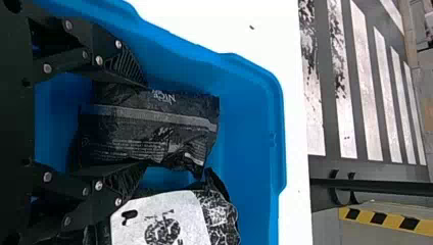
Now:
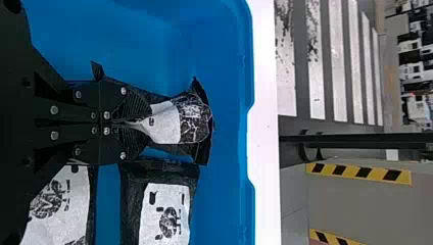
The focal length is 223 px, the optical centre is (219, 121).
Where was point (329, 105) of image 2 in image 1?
[361, 143]
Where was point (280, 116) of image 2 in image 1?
[308, 157]
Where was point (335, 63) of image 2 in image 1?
[365, 99]
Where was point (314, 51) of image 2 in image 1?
[341, 88]
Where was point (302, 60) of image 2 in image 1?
[330, 97]
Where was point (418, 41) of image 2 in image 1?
out of view
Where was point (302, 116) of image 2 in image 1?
[332, 156]
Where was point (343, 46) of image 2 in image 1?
[373, 81]
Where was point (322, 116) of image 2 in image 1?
[354, 155]
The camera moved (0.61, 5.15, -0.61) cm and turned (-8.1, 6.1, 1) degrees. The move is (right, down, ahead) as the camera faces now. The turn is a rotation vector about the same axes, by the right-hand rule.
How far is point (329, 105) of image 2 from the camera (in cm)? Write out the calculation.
In image 1: (361, 143)
Lens distortion: small
With the camera's turn undone = (361, 143) rotated by (8.1, -6.1, -1) degrees = (329, 109)
Disparity in y = 109 - 105 = 4 px, too small to triangulate
Estimated depth: about 276.5 cm
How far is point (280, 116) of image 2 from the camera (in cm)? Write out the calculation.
In image 1: (308, 157)
Lens distortion: small
With the camera's turn undone = (308, 157) rotated by (8.1, -6.1, -1) degrees = (281, 123)
Disparity in y = 123 - 116 = 7 px, too small to triangulate
Estimated depth: about 189.9 cm
